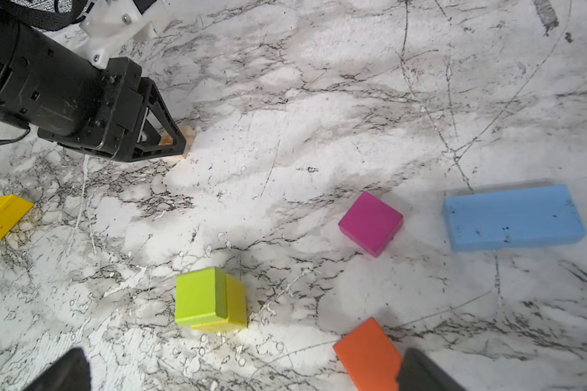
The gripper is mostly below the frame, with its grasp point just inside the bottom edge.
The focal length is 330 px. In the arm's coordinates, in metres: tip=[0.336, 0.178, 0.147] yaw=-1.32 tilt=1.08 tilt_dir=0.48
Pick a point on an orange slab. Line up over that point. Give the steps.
Orange slab: at (367, 353)
Spot straight below the gripper: (330, 386)
Gap right in the image ≈ 0.026 m
Gap up in the image ≈ 0.014 m
Image right, in the arm's axes = (cos(yaw), sin(yaw)) = (cos(-1.32), sin(-1.32)) = (0.248, -0.969)
Image up, in the arm's axes = (-sin(yaw), cos(yaw)) = (0.969, 0.248)
Move = gap right × image right + gap up × image up = 0.026 × (0.248, -0.969) + 0.014 × (0.969, 0.248) = (0.020, -0.022) m
Target = tip + move = (0.336, 0.178) + (0.020, -0.022) = (0.356, 0.156) m
Distance to move = √(0.020² + (-0.022)²) = 0.030 m
Lined up before the move (within 0.02 m)? 0.030 ≥ 0.02, so no
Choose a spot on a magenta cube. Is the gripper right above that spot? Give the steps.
Magenta cube: at (371, 223)
Spot straight below the gripper: (330, 386)
Gap right in the image ≈ 0.044 m
Gap up in the image ≈ 0.086 m
Image right, in the arm's axes = (cos(yaw), sin(yaw)) = (cos(-1.32), sin(-1.32)) = (0.248, -0.969)
Image up, in the arm's axes = (-sin(yaw), cos(yaw)) = (0.969, 0.248)
Move = gap right × image right + gap up × image up = 0.044 × (0.248, -0.969) + 0.086 × (0.969, 0.248) = (0.094, -0.021) m
Target = tip + move = (0.336, 0.178) + (0.094, -0.021) = (0.430, 0.157) m
Distance to move = √(0.094² + (-0.021)²) = 0.096 m
Lined up (within 0.02 m)? 0.096 ≥ 0.02, so no
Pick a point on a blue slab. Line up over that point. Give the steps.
Blue slab: at (517, 219)
Spot straight below the gripper: (330, 386)
Gap right in the image ≈ 0.120 m
Gap up in the image ≈ 0.074 m
Image right, in the arm's axes = (cos(yaw), sin(yaw)) = (cos(-1.32), sin(-1.32)) = (0.248, -0.969)
Image up, in the arm's axes = (-sin(yaw), cos(yaw)) = (0.969, 0.248)
Move = gap right × image right + gap up × image up = 0.120 × (0.248, -0.969) + 0.074 × (0.969, 0.248) = (0.101, -0.098) m
Target = tip + move = (0.336, 0.178) + (0.101, -0.098) = (0.437, 0.080) m
Distance to move = √(0.101² + (-0.098)²) = 0.141 m
Lined up before the move (within 0.02 m)? 0.141 ≥ 0.02, so no
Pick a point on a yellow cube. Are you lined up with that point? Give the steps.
Yellow cube: at (6, 208)
Spot straight below the gripper: (330, 386)
Gap right in the image ≈ -0.350 m
Gap up in the image ≈ 0.180 m
Image right, in the arm's axes = (cos(yaw), sin(yaw)) = (cos(-1.32), sin(-1.32)) = (0.248, -0.969)
Image up, in the arm's axes = (-sin(yaw), cos(yaw)) = (0.969, 0.248)
Move = gap right × image right + gap up × image up = -0.350 × (0.248, -0.969) + 0.180 × (0.969, 0.248) = (0.088, 0.384) m
Target = tip + move = (0.336, 0.178) + (0.088, 0.384) = (0.424, 0.562) m
Distance to move = √(0.088² + 0.384²) = 0.394 m
Lined up (within 0.02 m)? 0.394 ≥ 0.02, so no
